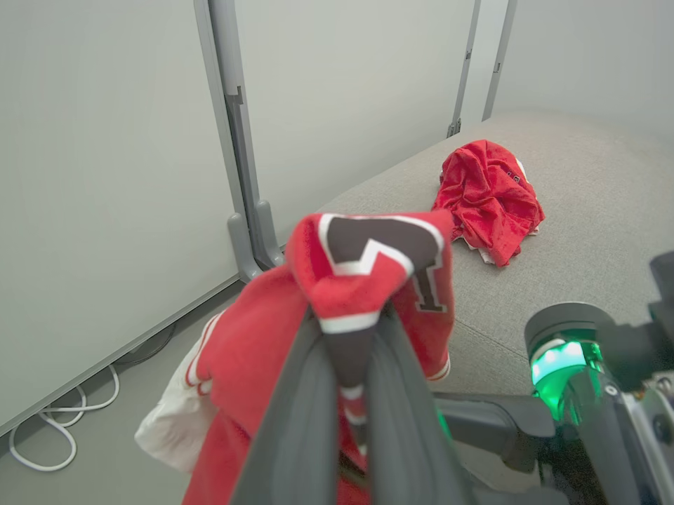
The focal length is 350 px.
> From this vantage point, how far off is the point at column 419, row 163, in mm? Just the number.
711
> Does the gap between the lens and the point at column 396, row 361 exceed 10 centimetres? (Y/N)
N.
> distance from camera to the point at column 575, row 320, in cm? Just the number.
14.6
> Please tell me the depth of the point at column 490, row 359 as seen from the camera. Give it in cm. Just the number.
37.3
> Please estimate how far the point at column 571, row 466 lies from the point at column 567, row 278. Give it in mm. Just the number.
374
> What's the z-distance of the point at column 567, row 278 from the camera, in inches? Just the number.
16.0
